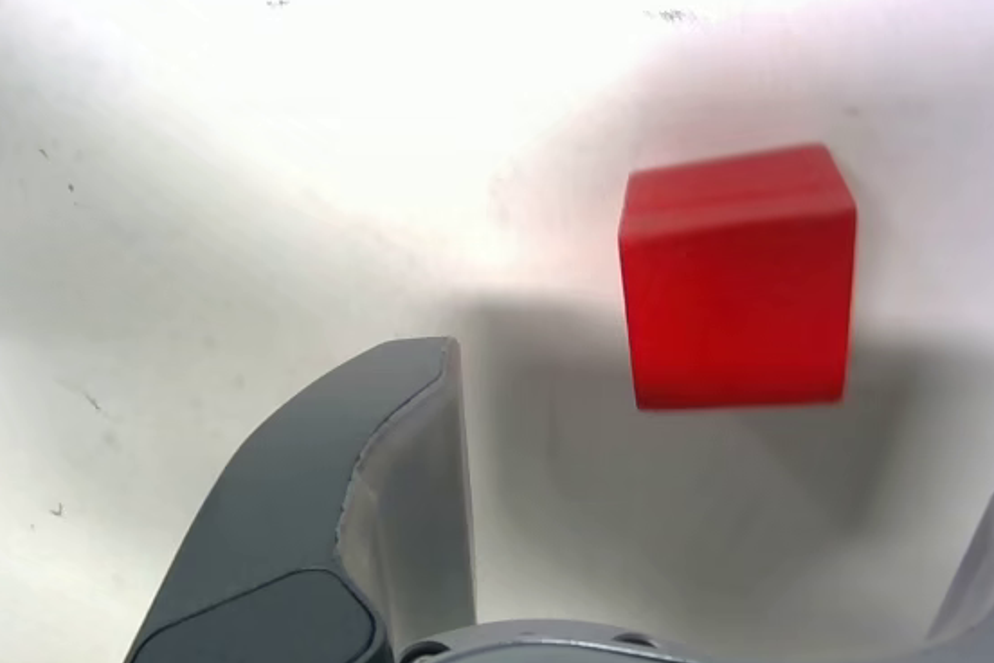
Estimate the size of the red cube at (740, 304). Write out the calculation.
Actual span: about 5.2 cm
Opposite edges: (734, 157), (745, 405)
Span in the image = sqrt((745 - 734)^2 + (405 - 157)^2) = 248 px
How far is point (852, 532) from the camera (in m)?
0.199
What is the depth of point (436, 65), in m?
0.157
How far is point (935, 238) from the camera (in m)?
0.150
